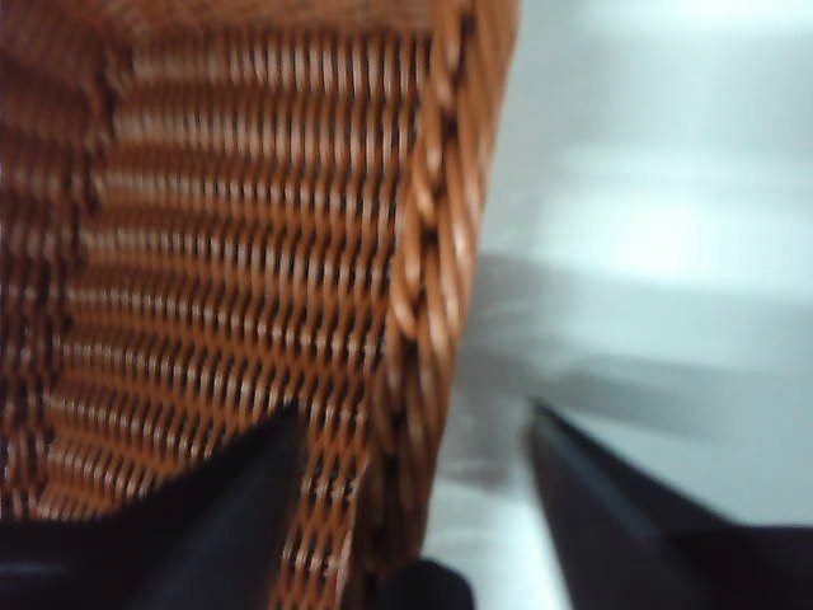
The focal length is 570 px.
From the tips of the fingers, how far forward along the approach axis is the basket seen at <255, 254>? Roughly is fine. Answer: 8 centimeters
Tell me which way, left or right, the TCP should go for the basket seen at <255, 254>. Answer: left
